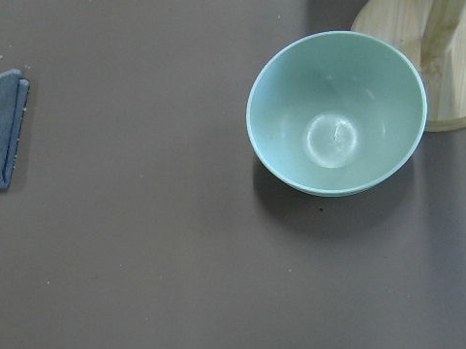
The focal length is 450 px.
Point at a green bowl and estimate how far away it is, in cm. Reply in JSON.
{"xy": [336, 113], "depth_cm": 38.8}
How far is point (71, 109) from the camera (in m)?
0.449
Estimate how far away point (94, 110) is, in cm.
44.4
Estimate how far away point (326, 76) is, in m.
0.378
